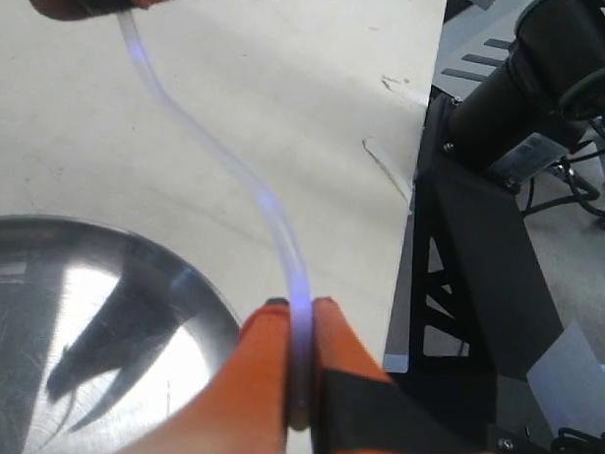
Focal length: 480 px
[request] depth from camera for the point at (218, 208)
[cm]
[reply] Roughly 33.3 centimeters.
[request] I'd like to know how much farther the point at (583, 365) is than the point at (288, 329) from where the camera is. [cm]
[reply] Close to 20.0 centimeters.
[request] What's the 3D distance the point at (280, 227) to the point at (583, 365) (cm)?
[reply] Just about 20.6 centimeters.
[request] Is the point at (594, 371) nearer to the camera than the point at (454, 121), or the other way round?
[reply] Closer: the point at (594, 371)
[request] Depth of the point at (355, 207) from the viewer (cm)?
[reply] Looks like 38.0 centimeters.
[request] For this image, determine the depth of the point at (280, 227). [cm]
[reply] The point at (280, 227) sits about 34.6 centimeters away.
